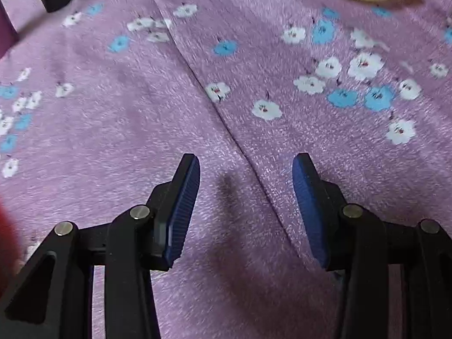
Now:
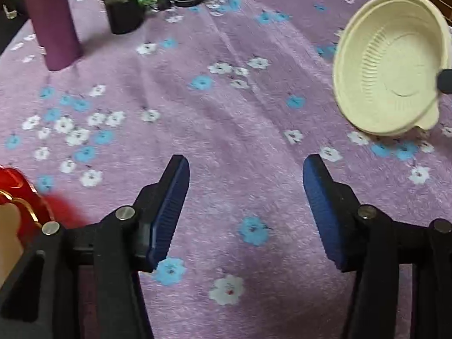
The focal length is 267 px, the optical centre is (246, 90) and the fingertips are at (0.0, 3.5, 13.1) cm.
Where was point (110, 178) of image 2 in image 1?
[24, 165]
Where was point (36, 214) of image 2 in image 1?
out of view
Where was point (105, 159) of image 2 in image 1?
[22, 145]
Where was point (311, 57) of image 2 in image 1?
out of view
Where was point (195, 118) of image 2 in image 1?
[106, 85]
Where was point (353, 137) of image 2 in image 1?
[301, 83]
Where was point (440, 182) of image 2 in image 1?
[433, 141]
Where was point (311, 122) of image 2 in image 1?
[244, 70]
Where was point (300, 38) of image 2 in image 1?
out of view
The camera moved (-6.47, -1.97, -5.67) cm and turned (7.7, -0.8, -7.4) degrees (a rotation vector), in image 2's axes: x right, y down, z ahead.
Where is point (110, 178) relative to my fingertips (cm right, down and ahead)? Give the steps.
Match in image 1: (24, 165)
Lens distortion: too large to triangulate
Depth by eye ~ 20.6 cm
Right of the camera ~ -12.2 cm
Down from the camera ~ 7.8 cm
Offset = (right, down, depth) - fingertips = (-12.2, 7.8, 20.6) - (0.0, 3.5, 13.1) = (-12.2, 4.3, 7.5) cm
If I closed now, would that point be between the fingertips? no
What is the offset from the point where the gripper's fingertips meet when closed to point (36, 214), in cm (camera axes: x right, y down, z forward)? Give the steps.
Match in image 1: out of view, so can't triangulate
Depth by eye ~ 13.8 cm
Right of the camera ~ -15.9 cm
Down from the camera ~ 9.4 cm
Offset = (right, down, depth) - fingertips = (-15.9, 9.4, 13.8) - (0.0, 3.5, 13.1) = (-15.9, 5.9, 0.7) cm
If I closed now, would that point be between the fingertips? no
